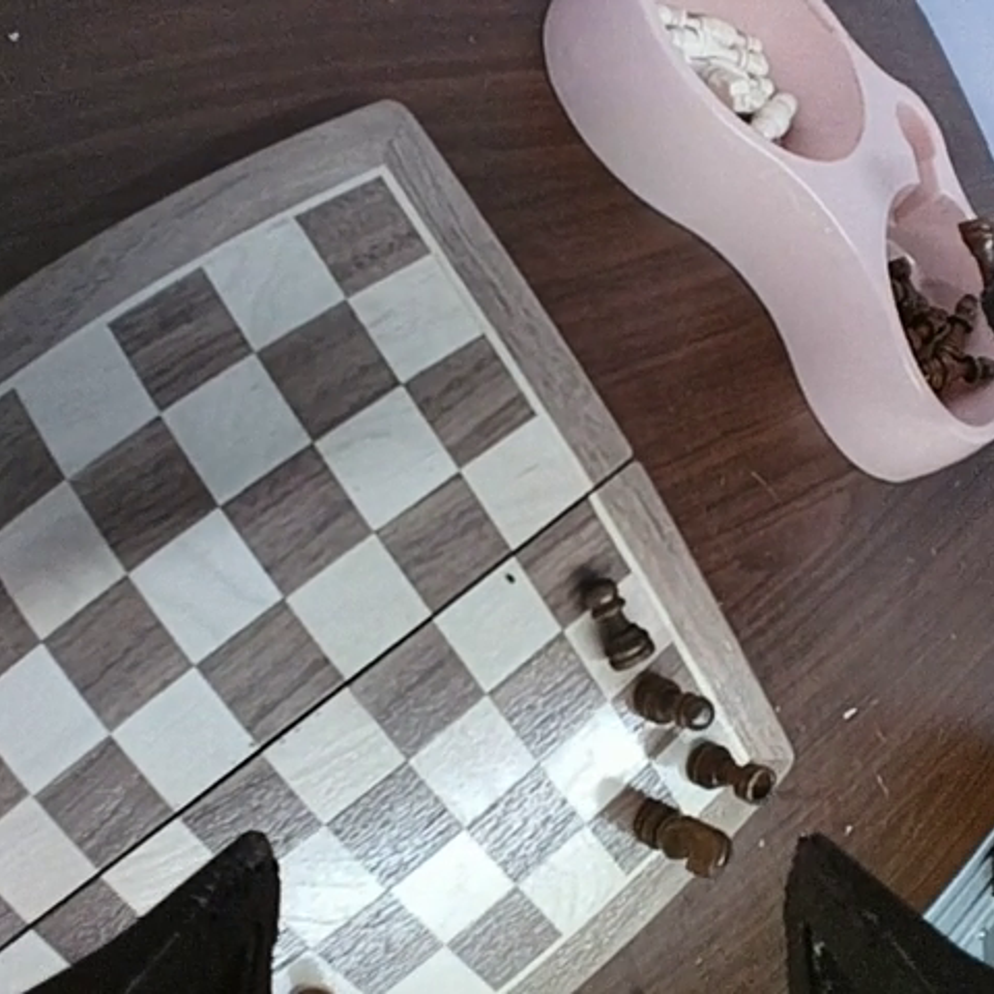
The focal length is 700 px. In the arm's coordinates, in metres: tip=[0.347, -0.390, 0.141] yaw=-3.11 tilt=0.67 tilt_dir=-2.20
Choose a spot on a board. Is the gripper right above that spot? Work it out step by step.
Board: at (208, 570)
Going straight down, the gripper lands at: (376, 735)
Error right in the picture ≈ -0.046 m
Error up in the picture ≈ 0.046 m
Picture right, in the arm's axes = (cos(yaw), sin(yaw)) = (cos(-3.11), sin(-3.11)) = (-1.000, -0.032)
Picture up, in the arm's axes = (-sin(yaw), cos(yaw)) = (0.032, -1.000)
Move = error right × picture right + error up × picture up = -0.046 × (-1.000, -0.032) + 0.046 × (0.032, -1.000) = (0.047, -0.045) m
Goal = tip + move = (0.347, -0.390) + (0.047, -0.045) = (0.394, -0.435) m
Distance to move = √(0.047² + (-0.045)²) = 0.065 m
Lined up (within 0.02 m)? 0.065 ≥ 0.02, so no
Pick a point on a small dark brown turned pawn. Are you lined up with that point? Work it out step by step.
Small dark brown turned pawn: at (671, 833)
Going straight down, the gripper lands at: (376, 735)
Error right in the picture ≈ 0.091 m
Error up in the picture ≈ -0.038 m
Picture right, in the arm's axes = (cos(yaw), sin(yaw)) = (cos(-3.11), sin(-3.11)) = (-1.000, -0.032)
Picture up, in the arm's axes = (-sin(yaw), cos(yaw)) = (0.032, -1.000)
Move = error right × picture right + error up × picture up = 0.091 × (-1.000, -0.032) + (-0.038) × (0.032, -1.000) = (-0.092, 0.035) m
Goal = tip + move = (0.347, -0.390) + (-0.092, 0.035) = (0.255, -0.355) m
Distance to move = √((-0.092)² + 0.035²) = 0.098 m
Lined up (within 0.02 m)? 0.098 ≥ 0.02, so no
